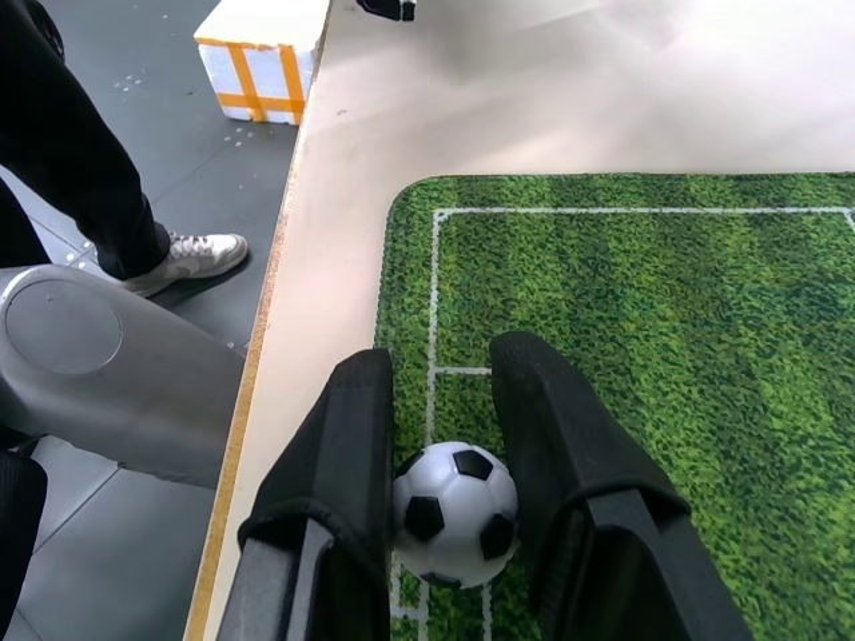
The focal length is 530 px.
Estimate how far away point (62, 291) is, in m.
0.268
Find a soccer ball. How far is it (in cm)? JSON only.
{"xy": [452, 488], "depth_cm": 7.5}
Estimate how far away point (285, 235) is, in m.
0.137
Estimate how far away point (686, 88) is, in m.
0.169
